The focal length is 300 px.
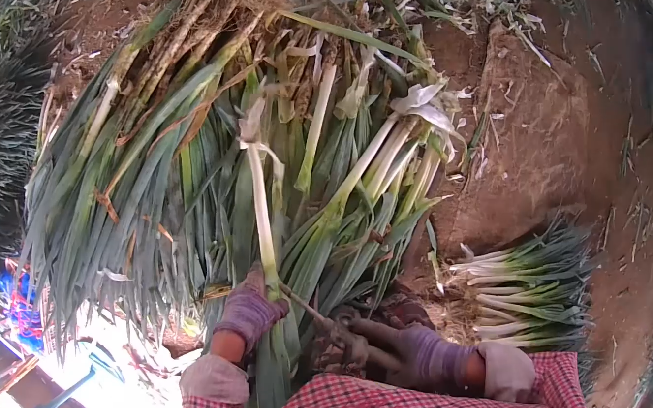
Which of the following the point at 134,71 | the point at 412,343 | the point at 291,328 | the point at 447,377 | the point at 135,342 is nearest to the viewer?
the point at 447,377

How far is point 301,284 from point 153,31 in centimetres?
59.9

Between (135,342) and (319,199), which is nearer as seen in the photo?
(319,199)

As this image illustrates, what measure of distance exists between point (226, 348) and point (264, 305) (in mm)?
80

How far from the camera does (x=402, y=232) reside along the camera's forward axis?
2.510 ft

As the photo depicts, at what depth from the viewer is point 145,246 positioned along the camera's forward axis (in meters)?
0.557

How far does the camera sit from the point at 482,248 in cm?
128.1

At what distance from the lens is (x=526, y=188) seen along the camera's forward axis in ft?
4.419

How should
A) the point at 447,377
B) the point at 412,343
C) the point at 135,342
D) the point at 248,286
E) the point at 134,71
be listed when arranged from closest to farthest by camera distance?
the point at 447,377 → the point at 412,343 → the point at 248,286 → the point at 134,71 → the point at 135,342

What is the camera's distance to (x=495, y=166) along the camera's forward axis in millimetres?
1319

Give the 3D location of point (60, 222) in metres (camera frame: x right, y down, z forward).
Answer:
(-0.587, 0.046, 0.481)

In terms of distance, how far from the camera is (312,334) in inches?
21.65

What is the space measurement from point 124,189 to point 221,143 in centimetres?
23.8

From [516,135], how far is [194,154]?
4.943 feet

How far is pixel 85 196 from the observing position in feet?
1.591

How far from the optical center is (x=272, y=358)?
0.380 meters

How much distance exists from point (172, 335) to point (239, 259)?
3.193 ft

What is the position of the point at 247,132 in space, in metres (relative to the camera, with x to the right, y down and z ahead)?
(-0.156, -0.145, 0.582)

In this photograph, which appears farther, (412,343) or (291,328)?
(291,328)

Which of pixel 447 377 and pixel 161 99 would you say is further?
pixel 161 99

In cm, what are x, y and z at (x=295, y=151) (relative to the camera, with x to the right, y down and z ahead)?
(-6.7, -11.7, 66.1)

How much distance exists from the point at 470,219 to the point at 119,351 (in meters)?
1.883

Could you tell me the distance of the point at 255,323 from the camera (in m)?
0.357
